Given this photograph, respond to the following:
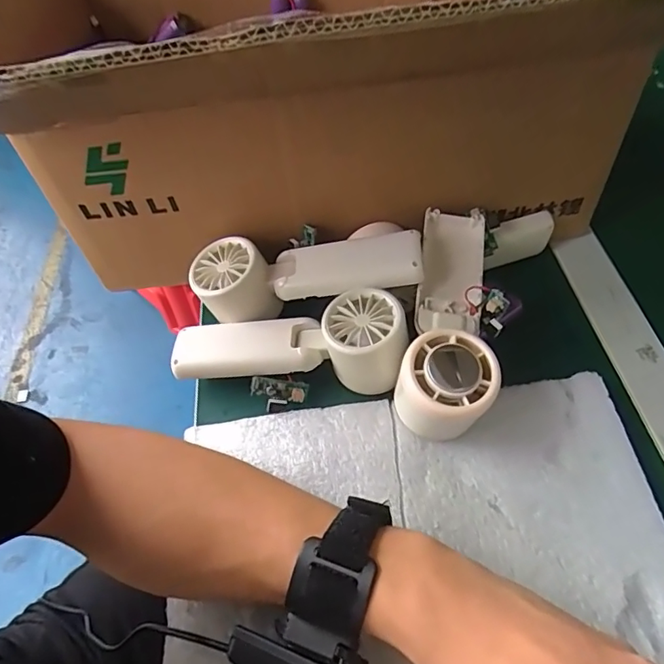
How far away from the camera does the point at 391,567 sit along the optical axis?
22.1 cm

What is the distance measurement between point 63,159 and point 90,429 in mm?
173

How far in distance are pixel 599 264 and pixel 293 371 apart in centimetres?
26.7

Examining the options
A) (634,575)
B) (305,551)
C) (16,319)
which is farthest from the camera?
(16,319)

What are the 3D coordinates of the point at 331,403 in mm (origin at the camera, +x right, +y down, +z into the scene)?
(-1, 49, 347)

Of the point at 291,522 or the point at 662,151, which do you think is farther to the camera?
the point at 662,151

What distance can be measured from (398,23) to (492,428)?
9.38 inches

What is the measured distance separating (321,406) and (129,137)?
211mm

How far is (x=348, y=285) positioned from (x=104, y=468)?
0.606 feet

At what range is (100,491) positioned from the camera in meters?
0.261

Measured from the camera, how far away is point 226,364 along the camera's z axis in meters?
0.351

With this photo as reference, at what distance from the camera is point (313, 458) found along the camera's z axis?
0.321 meters

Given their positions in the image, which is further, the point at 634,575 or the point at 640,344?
the point at 640,344

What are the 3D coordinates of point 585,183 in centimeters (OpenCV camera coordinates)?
(19.0, -11.2, 37.9)

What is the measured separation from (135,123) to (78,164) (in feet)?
0.173

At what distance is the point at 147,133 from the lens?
31.2cm

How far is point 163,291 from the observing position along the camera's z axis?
4.019 ft

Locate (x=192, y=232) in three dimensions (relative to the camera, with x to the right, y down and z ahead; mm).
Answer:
(-103, -74, 373)

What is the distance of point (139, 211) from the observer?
1.175ft

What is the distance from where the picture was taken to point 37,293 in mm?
1449

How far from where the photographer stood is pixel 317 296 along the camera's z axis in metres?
0.353

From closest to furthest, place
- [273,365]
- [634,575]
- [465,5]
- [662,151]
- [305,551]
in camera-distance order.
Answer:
[465,5] < [305,551] < [634,575] < [273,365] < [662,151]

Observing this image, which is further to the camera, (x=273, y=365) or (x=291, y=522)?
(x=273, y=365)
